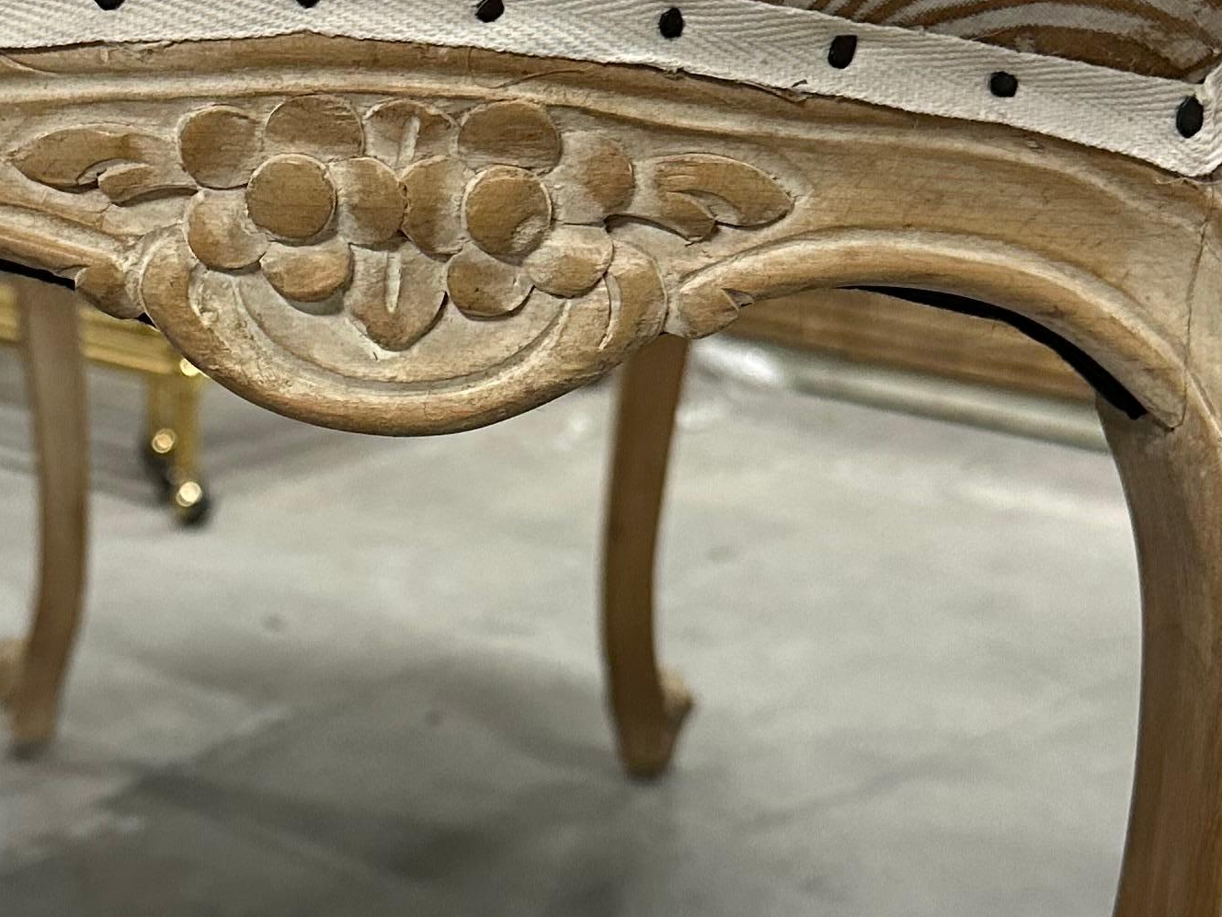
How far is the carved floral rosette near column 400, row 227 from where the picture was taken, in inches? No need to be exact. 19 in
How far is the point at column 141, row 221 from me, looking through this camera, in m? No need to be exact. 0.48 m
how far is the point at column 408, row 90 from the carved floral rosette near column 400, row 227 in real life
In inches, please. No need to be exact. 1 in
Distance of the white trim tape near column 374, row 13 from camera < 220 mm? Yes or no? No
